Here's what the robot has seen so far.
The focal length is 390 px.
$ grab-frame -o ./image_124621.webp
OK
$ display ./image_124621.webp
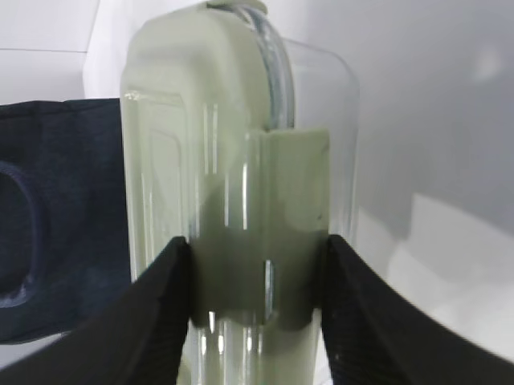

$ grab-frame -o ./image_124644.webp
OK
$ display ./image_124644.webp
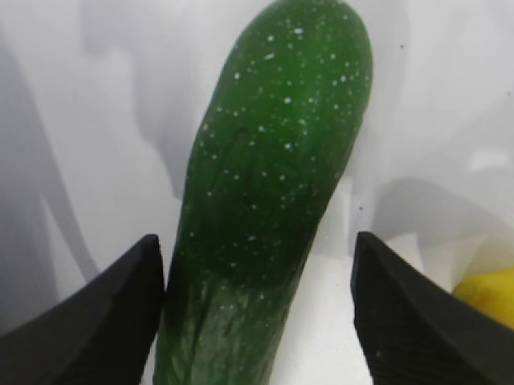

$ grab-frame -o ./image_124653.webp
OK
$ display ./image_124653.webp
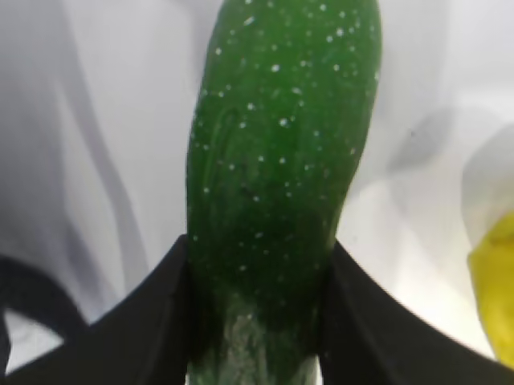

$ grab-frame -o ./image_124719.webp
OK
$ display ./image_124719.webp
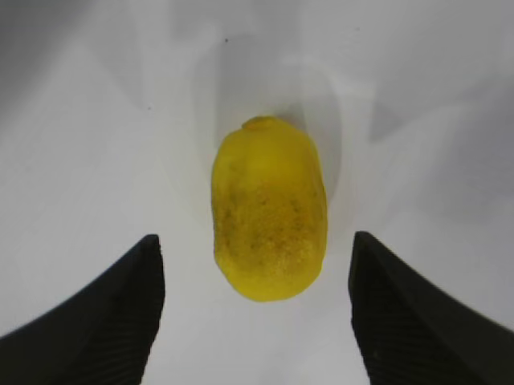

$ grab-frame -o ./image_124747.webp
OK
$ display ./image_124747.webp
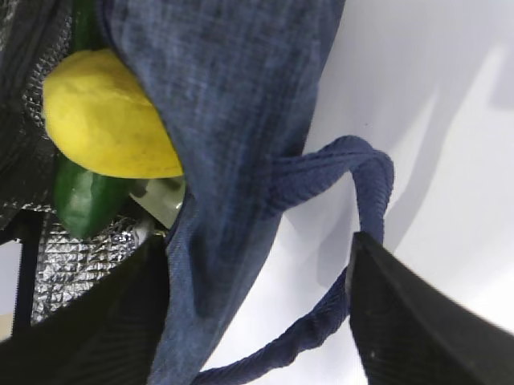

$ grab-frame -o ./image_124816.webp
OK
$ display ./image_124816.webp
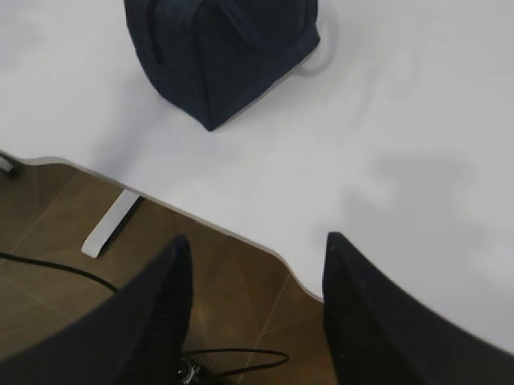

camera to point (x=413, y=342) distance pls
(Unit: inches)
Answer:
2.6 inches.
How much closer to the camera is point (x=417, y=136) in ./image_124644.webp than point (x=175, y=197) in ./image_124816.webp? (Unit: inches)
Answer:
14.4 inches.
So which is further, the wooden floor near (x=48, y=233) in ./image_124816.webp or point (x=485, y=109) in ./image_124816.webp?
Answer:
The wooden floor near (x=48, y=233) in ./image_124816.webp.
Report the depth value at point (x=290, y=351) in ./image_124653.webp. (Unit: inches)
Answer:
3.6 inches.
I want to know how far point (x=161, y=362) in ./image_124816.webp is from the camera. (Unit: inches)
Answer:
3.4 inches.
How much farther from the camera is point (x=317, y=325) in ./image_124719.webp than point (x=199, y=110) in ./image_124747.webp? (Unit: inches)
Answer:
3.9 inches.
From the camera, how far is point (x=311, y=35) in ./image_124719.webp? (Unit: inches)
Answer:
6.0 inches.
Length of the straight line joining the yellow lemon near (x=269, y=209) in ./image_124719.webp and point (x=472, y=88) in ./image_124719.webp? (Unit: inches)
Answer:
3.9 inches.
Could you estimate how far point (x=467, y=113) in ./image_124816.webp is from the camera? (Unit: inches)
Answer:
20.1 inches.
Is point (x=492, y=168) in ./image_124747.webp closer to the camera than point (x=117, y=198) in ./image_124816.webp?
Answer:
Yes.
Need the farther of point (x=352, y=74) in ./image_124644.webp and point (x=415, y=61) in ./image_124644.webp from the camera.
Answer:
Point (x=415, y=61) in ./image_124644.webp.
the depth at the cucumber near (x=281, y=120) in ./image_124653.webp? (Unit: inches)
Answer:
2.9 inches.
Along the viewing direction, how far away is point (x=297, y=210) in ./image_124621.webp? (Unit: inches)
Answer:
3.6 inches.
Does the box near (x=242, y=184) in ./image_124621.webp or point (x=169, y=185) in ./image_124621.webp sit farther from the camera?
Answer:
Point (x=169, y=185) in ./image_124621.webp.
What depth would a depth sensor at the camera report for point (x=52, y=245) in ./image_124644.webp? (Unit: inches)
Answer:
6.9 inches.
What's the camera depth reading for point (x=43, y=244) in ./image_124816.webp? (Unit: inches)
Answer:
51.3 inches.
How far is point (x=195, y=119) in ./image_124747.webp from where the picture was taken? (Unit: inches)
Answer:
3.2 inches.
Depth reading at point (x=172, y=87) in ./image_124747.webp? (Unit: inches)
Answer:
3.2 inches.
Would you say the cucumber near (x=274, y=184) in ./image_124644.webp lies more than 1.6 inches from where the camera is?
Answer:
Yes.
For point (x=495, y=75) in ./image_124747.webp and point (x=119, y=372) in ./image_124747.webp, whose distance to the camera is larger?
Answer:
Point (x=495, y=75) in ./image_124747.webp.
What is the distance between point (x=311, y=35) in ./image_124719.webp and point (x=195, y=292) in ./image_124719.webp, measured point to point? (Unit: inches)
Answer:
4.7 inches.
